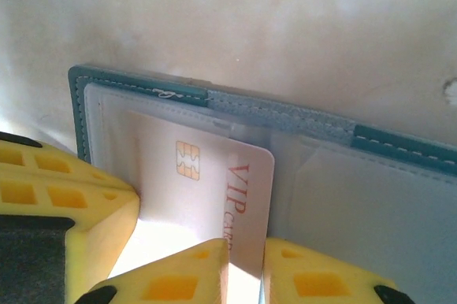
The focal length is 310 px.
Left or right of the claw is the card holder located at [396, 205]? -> My answer: right.
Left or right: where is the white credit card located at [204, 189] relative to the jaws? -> From what I can see, left.
